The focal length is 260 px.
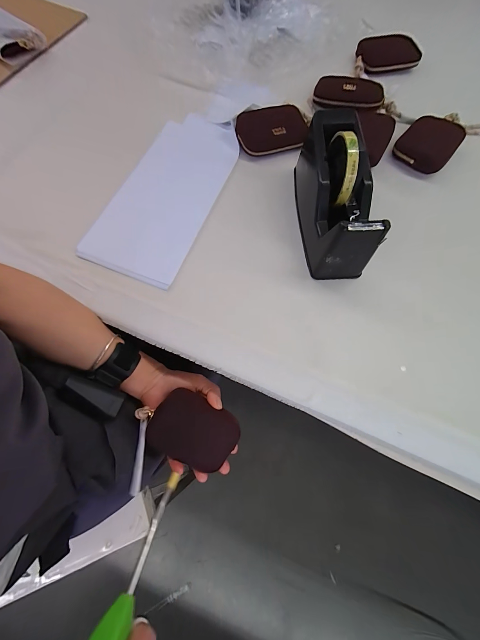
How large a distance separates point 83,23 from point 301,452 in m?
1.32

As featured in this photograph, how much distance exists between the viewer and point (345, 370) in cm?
32.1

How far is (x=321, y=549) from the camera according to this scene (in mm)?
872

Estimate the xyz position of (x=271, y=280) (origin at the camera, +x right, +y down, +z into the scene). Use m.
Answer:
(0.044, -0.056, 0.362)

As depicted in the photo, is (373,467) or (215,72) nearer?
(215,72)

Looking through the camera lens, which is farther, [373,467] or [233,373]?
[373,467]

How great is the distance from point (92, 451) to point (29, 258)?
0.27 m

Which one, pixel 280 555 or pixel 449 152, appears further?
pixel 280 555

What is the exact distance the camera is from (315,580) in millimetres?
839

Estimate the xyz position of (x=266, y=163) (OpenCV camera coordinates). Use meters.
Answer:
(0.045, -0.261, 0.431)

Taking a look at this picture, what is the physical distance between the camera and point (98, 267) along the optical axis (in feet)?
1.17

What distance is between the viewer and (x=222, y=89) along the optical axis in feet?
1.53

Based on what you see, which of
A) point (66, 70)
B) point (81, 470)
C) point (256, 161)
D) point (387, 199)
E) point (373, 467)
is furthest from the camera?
point (373, 467)

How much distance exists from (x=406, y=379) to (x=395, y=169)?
32.9 cm

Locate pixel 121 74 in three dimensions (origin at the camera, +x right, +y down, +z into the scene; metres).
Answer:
(-0.219, -0.455, 0.481)

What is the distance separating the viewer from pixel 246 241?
0.38 m

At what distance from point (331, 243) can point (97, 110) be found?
0.52 m

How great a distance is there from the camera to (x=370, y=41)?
0.51 metres

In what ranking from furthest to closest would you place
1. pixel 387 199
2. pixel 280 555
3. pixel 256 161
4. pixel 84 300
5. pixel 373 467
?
pixel 373 467
pixel 280 555
pixel 256 161
pixel 387 199
pixel 84 300

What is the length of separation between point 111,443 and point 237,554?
33.56 inches

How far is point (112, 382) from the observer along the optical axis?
12.81 inches

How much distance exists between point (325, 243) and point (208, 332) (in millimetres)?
178

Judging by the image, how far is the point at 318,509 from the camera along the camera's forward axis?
0.93 meters
